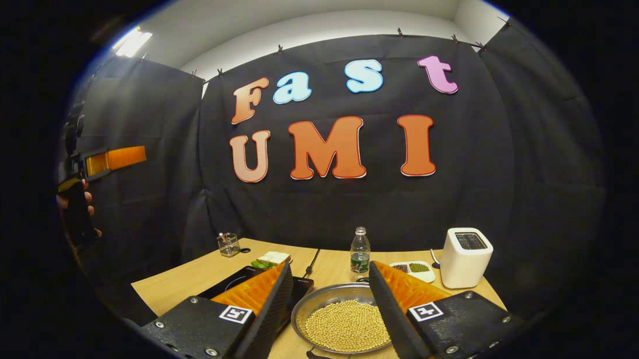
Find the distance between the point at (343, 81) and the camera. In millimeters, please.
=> 705 millimeters
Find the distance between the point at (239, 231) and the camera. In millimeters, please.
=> 964 millimeters
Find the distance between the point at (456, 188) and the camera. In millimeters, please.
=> 584 millimeters
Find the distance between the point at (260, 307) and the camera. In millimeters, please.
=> 74 millimeters
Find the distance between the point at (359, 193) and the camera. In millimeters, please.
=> 721 millimeters
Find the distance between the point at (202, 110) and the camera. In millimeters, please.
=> 1005 millimeters
